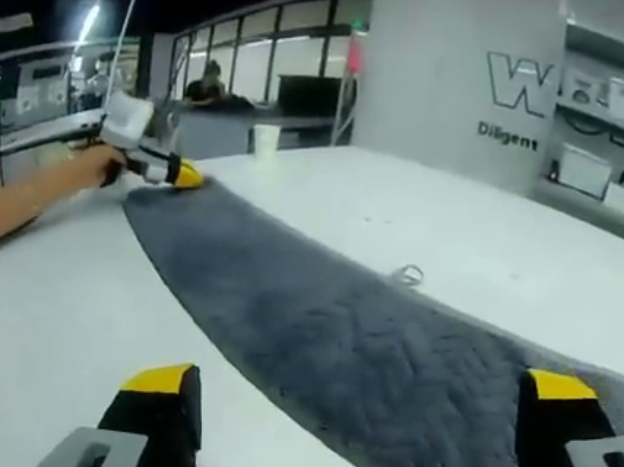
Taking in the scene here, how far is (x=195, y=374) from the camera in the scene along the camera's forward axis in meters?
0.104

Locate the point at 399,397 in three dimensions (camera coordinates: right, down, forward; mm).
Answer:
(53, 106, 172)

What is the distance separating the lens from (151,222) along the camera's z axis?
37.3 cm

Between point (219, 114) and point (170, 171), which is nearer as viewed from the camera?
point (170, 171)

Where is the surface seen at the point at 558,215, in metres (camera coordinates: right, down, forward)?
(0.673, -0.051, 0.653)

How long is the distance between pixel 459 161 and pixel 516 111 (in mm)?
676

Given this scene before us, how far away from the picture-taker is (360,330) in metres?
0.233

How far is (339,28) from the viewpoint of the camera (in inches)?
129.08

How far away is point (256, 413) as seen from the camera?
0.160 m

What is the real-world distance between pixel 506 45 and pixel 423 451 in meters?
2.816

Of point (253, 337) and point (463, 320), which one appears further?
point (463, 320)

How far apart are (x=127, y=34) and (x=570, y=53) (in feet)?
19.969

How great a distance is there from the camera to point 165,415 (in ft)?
0.231

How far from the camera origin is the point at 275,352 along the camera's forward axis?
205 millimetres

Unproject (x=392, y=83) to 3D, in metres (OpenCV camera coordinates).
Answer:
(0.682, -1.334, 2.451)

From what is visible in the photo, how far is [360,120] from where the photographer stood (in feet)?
8.913

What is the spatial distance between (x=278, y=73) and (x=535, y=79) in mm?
3407

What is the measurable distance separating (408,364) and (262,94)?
4.784 meters

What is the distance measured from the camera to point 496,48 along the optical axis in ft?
6.195

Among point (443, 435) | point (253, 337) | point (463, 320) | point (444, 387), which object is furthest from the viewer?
point (463, 320)

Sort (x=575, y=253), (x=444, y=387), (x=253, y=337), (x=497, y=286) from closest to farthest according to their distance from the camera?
(x=444, y=387), (x=253, y=337), (x=497, y=286), (x=575, y=253)

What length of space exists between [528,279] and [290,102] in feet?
11.811

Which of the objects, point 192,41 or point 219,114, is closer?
point 219,114
